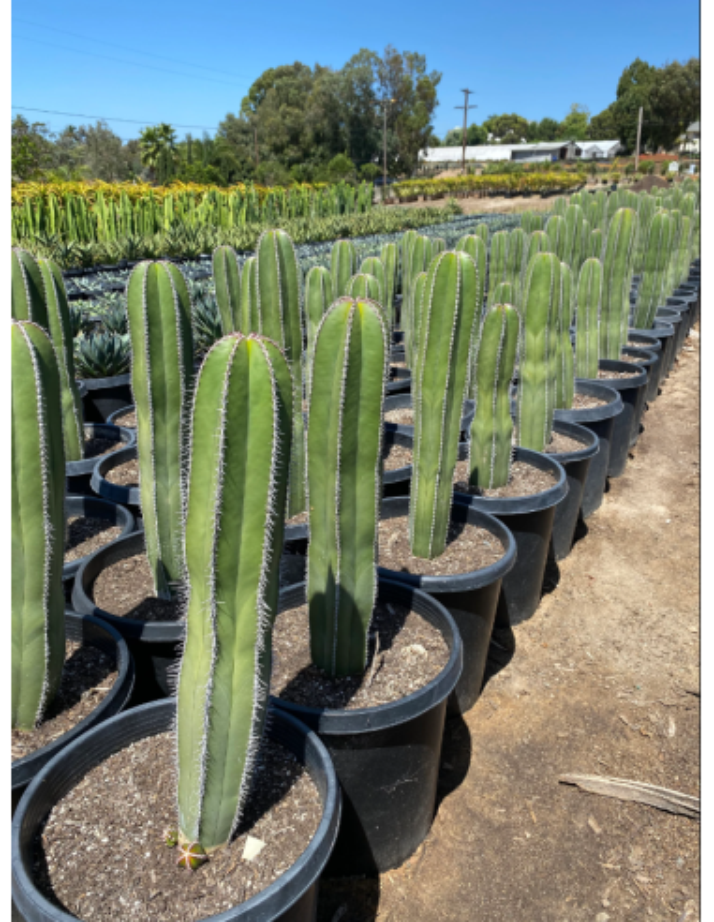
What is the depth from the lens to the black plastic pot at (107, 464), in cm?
279.1
